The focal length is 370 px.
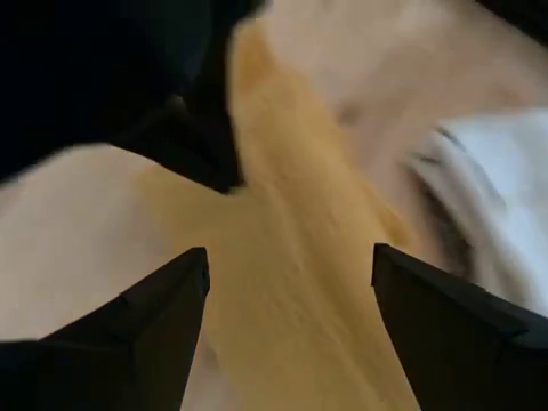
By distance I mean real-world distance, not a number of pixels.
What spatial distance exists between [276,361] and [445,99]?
22.8cm

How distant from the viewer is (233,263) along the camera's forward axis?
0.232 meters

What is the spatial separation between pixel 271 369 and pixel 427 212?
5.94 inches

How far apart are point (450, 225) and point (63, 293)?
0.255 m

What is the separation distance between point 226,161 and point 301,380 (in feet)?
0.513

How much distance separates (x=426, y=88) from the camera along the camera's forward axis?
289 millimetres

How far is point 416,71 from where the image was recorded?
0.952ft

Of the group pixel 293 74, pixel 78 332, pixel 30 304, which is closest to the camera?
pixel 78 332

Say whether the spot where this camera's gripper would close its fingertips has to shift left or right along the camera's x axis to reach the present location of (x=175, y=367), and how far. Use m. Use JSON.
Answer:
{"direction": "left", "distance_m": 0.026}

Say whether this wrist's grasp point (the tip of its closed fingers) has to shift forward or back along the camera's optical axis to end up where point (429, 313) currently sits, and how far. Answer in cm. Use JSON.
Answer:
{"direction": "back", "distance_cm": 3.1}

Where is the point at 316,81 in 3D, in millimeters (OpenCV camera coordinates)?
(31, -91, 274)

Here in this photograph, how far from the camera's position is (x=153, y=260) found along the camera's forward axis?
0.753 feet

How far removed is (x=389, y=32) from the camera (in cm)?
29.4

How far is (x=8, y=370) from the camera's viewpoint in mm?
33

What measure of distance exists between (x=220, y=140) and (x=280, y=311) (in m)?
0.140

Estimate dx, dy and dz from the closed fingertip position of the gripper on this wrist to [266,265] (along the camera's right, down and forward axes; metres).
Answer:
(-0.010, 0.019, 0.122)

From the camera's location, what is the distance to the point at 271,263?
0.758 ft

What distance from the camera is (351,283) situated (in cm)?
22.3

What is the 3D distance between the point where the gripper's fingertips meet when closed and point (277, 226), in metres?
0.124

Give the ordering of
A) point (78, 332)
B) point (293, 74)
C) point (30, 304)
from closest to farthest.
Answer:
1. point (78, 332)
2. point (30, 304)
3. point (293, 74)

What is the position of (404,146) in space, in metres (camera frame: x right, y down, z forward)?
(0.095, -0.043, 0.275)

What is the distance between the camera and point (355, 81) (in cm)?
28.0

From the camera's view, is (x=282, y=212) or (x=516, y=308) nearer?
(x=516, y=308)

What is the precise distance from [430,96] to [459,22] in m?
0.075

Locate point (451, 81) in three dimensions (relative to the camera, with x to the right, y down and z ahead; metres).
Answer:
(0.137, -0.096, 0.293)
